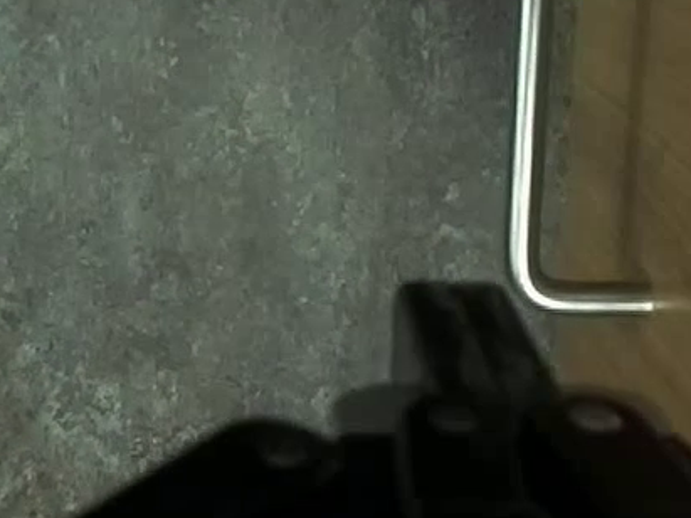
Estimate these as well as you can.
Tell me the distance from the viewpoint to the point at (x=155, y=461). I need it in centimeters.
Approx. 116.0 centimeters.
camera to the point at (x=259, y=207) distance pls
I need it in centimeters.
Approx. 108.1 centimeters.
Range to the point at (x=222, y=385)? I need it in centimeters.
Approx. 113.8 centimeters.
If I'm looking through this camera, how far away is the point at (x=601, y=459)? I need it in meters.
Approx. 0.125 meters.
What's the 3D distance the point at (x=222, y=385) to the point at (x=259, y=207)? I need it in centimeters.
Approx. 17.6 centimeters.
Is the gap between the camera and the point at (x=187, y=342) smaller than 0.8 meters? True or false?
False.
